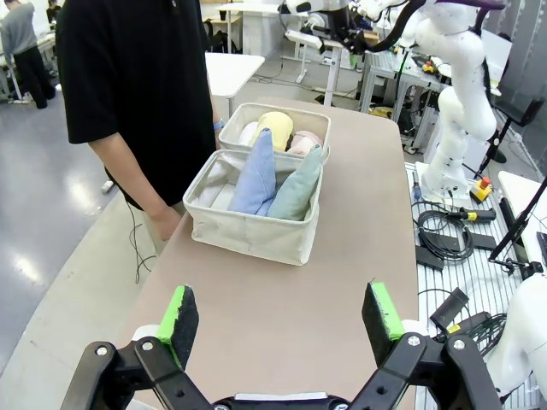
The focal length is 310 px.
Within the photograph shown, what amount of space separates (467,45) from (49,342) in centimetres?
215.4

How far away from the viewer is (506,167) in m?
2.752

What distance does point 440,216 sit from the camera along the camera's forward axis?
1.014 metres

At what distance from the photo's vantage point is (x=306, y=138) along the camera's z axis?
86.3cm

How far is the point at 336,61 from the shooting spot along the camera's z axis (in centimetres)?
233.2

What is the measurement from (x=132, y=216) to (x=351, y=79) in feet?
10.571

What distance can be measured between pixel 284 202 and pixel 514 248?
95.7 cm

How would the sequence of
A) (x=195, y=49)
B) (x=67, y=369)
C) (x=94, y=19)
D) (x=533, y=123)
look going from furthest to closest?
(x=533, y=123) > (x=67, y=369) > (x=195, y=49) > (x=94, y=19)

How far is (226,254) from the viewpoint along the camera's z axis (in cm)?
69.6

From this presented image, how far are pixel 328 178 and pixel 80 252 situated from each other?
1.643 m

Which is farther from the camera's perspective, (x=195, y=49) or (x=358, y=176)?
(x=358, y=176)

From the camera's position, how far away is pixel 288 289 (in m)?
0.641

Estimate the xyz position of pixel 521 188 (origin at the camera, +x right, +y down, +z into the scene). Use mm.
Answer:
(1121, -87, 1064)

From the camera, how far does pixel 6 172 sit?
7.395 feet

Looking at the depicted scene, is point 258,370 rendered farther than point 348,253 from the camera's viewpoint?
No

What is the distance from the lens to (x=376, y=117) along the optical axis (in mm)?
1203

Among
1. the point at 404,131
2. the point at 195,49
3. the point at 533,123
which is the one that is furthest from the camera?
the point at 533,123

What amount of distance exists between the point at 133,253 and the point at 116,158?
1.259 m

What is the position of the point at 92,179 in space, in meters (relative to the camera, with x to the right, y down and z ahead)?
(-1.427, -0.222, 2.178)

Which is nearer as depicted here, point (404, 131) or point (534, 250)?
point (534, 250)

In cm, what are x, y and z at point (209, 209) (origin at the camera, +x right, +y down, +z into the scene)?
(-12.7, 0.4, 62.6)

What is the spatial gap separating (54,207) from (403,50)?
10.106 ft

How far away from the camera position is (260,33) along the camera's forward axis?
3.701m
